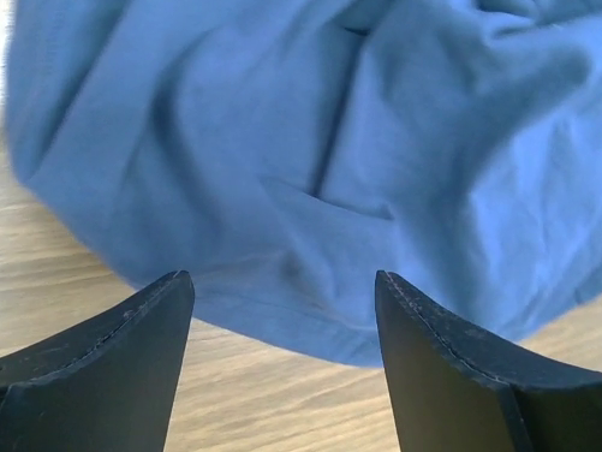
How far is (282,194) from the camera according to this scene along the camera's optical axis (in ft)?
0.68

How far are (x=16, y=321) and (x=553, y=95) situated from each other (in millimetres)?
227

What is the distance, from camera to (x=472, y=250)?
228 millimetres

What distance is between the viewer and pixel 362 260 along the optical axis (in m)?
0.23

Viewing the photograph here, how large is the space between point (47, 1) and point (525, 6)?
17.3 cm

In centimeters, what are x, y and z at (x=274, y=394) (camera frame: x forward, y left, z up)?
(23.2, 1.3, -8.4)

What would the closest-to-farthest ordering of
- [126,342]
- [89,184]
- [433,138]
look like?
[126,342], [89,184], [433,138]

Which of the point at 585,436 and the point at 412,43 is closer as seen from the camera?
the point at 585,436

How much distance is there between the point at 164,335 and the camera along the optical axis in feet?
0.40

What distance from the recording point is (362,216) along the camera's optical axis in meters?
0.23

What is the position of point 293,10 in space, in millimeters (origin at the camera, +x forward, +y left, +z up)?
(182, 3, 83)

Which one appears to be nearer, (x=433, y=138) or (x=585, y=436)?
(x=585, y=436)

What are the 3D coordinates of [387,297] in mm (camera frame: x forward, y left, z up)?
(132, -24, -20)

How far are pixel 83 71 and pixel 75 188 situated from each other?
0.130ft

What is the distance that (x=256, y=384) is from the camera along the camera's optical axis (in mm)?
226

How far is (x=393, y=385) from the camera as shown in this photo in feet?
0.41

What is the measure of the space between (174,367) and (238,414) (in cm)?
10.6

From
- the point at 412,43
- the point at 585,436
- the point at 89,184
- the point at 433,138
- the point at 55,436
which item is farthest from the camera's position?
the point at 433,138

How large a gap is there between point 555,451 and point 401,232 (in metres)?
0.18

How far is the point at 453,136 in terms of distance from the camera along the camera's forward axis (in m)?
0.21

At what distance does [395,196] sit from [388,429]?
0.455 feet

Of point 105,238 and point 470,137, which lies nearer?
point 105,238

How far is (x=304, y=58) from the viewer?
0.20 metres
